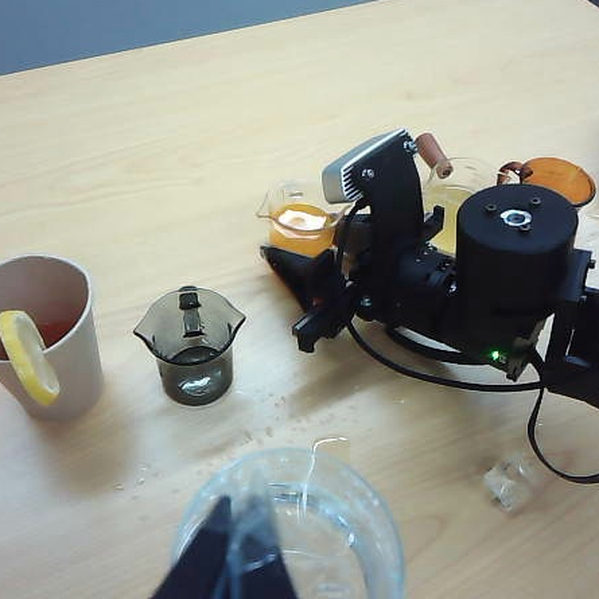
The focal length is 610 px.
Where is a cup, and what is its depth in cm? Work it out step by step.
Location: (41, 286)
Edges: (16, 257), (35, 416)
Size in the image = sqrt((35 - 16)^2 + (416 - 257)^2) = 160 px
Real size ≈ 10.3 cm
Distance = focal length * real size / size in the image = 610 * 10.3 / 160 = 39.3 cm
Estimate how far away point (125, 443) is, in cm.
39.7
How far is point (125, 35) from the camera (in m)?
1.917
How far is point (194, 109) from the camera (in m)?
0.628
